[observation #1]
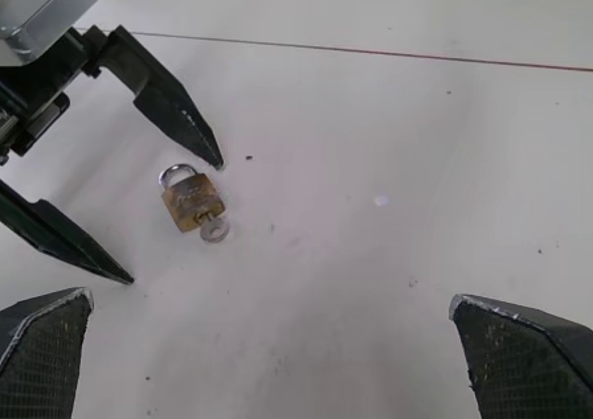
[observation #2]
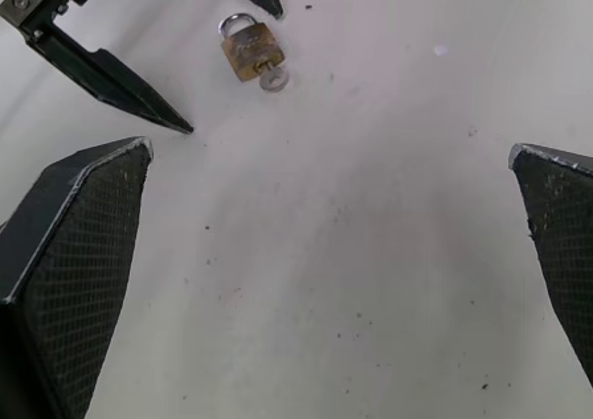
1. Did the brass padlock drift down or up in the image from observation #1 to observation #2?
Up
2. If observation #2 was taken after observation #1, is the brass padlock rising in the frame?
Yes
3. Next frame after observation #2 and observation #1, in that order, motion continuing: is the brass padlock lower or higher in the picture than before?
Lower
